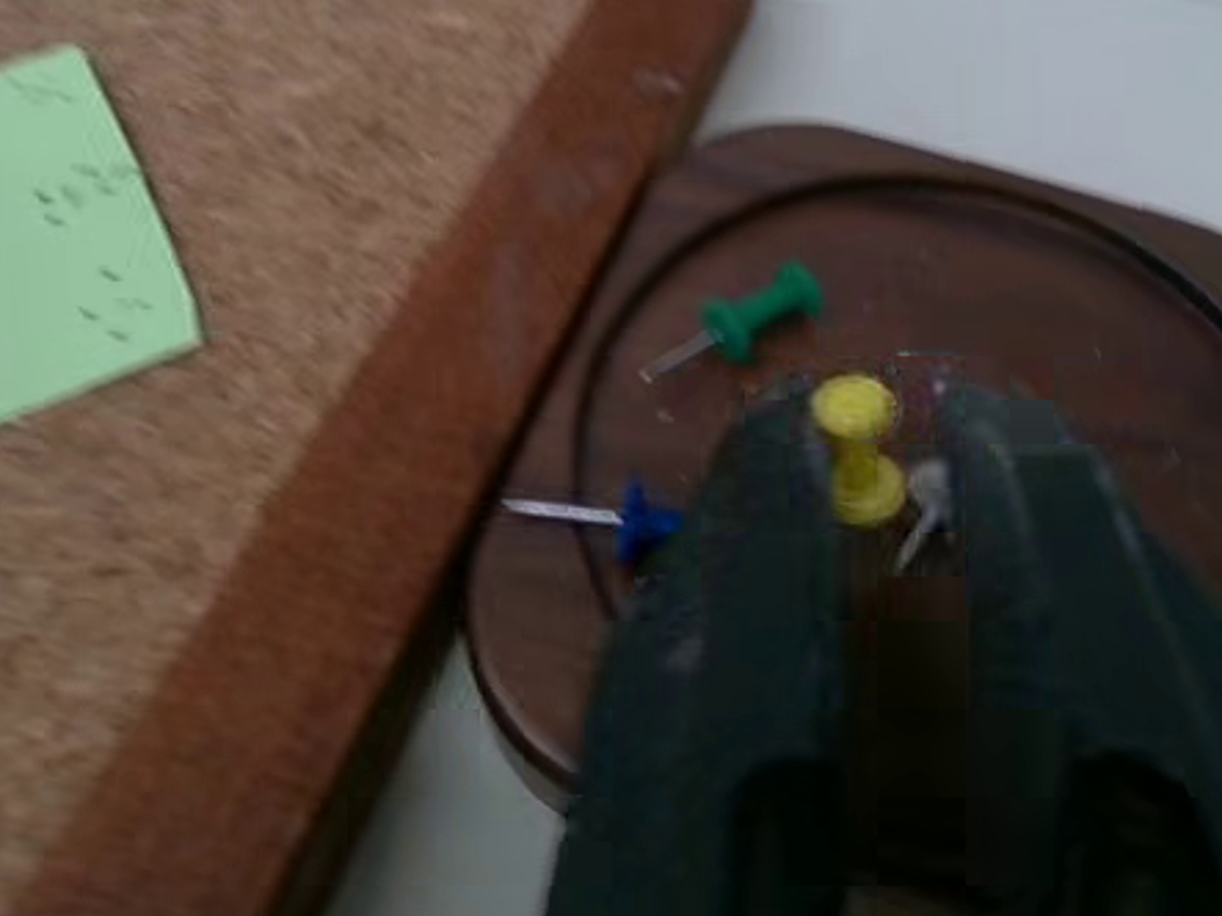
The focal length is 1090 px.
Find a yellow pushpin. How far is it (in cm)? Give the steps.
Pixel: (853, 406)
Edge pixels: (848, 377), (879, 523)
Size in pixels = √((879 - 848)² + (523 - 377)²) = 149 px
Actual size ≈ 1.3 cm
Distance = focal length × actual size / size in pixels = 1090 × 1.3 / 149 = 9.5 cm
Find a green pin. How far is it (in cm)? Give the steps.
Pixel: (793, 296)
Edge pixels: (639, 373), (818, 287)
Size in pixels = √((818 - 639)² + (373 - 287)²) = 199 px
Actual size ≈ 2.4 cm
Distance = focal length × actual size / size in pixels = 1090 × 2.4 / 199 = 13.1 cm
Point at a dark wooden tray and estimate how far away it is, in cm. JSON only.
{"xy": [1179, 351], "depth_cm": 13.4}
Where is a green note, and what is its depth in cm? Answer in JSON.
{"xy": [45, 277], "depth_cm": 11.7}
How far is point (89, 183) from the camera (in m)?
0.126
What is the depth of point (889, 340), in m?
0.129
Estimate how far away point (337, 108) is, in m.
0.138
